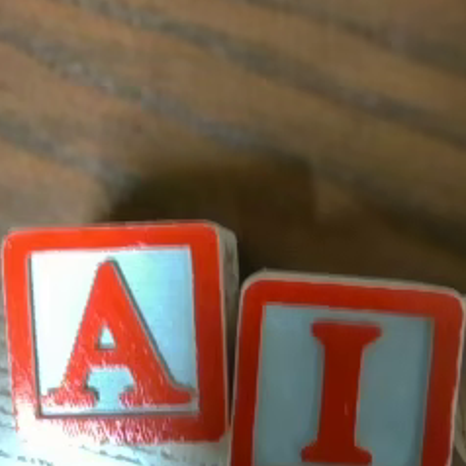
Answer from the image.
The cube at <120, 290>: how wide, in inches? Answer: About 1.2 in across.
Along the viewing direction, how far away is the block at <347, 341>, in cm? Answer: The depth is 8.4 cm.
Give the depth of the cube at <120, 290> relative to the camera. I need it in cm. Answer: Looks like 8.5 cm.
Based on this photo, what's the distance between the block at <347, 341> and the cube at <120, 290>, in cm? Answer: The distance is about 3.1 cm.
